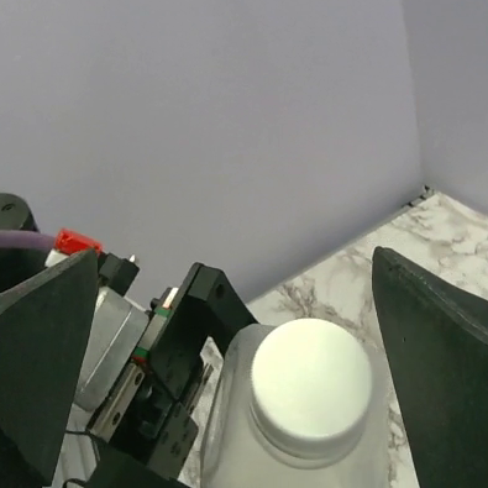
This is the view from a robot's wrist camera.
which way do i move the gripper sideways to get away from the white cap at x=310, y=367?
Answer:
left
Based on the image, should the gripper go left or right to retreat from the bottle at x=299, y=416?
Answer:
left
